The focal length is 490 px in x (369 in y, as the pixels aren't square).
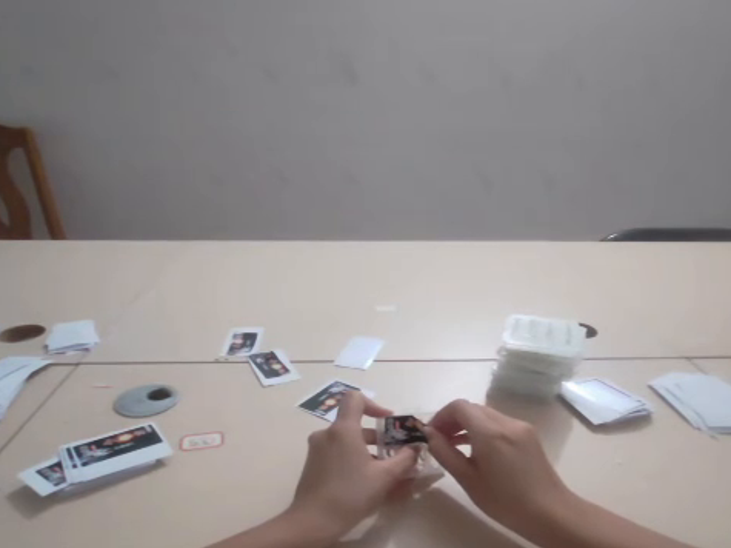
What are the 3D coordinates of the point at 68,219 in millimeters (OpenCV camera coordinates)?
(-1114, -249, 1979)

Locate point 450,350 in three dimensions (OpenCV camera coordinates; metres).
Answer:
(0.114, 0.134, 0.634)

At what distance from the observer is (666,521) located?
309mm

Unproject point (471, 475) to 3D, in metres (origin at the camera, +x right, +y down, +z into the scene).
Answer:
(0.070, 0.173, 0.286)

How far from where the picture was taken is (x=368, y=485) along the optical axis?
29.2 centimetres

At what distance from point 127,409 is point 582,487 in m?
0.436

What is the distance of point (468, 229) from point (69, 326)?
1.572m

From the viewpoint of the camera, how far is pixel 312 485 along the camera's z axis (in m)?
0.298

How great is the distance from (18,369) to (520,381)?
1.766ft

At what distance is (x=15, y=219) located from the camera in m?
1.971

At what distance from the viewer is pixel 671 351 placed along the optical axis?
1.946ft

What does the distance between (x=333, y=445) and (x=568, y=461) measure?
0.738 ft

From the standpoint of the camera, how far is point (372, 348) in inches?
22.60

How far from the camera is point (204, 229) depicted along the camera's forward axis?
1959 mm

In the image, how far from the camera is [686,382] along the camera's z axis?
0.511 metres

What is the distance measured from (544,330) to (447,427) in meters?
0.186

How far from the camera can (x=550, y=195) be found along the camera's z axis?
79.45 inches
